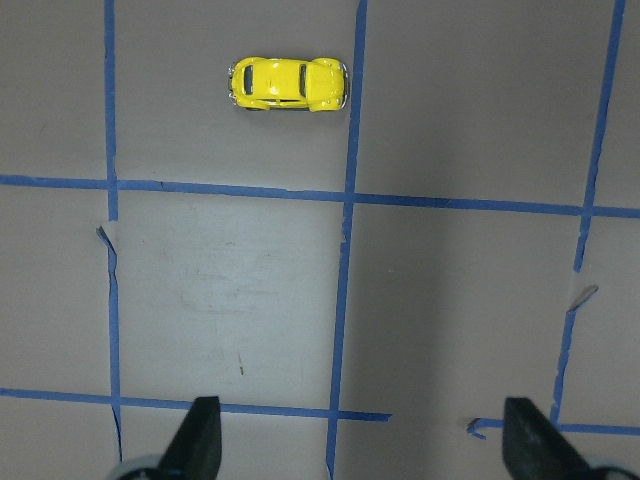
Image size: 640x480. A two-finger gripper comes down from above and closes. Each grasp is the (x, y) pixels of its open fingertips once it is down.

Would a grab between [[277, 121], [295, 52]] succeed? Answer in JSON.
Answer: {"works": true}

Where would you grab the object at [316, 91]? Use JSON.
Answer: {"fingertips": [[289, 52], [289, 119]]}

